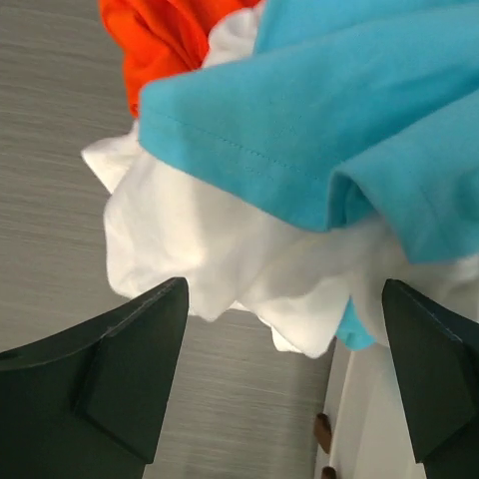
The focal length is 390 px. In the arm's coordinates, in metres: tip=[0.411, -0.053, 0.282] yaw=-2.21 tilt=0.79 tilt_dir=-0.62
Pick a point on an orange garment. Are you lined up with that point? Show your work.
Orange garment: at (160, 34)
Going straight down, the gripper lands at: (284, 280)
Offset right in the picture ≈ -0.069 m
Offset up in the picture ≈ 0.122 m
Picture right, in the arm's axes = (cos(yaw), sin(yaw)) = (cos(-2.21), sin(-2.21)) = (-0.597, -0.803)
Picture up, in the arm's axes = (-sin(yaw), cos(yaw)) = (0.803, -0.597)
Move = offset right × picture right + offset up × picture up = -0.069 × (-0.597, -0.803) + 0.122 × (0.803, -0.597) = (0.139, -0.017) m
Goal = tip + move = (0.411, -0.053) + (0.139, -0.017) = (0.550, -0.070) m
Distance to move = √(0.139² + (-0.017)²) = 0.140 m
Lined up (within 0.02 m)? 0.140 ≥ 0.02, so no
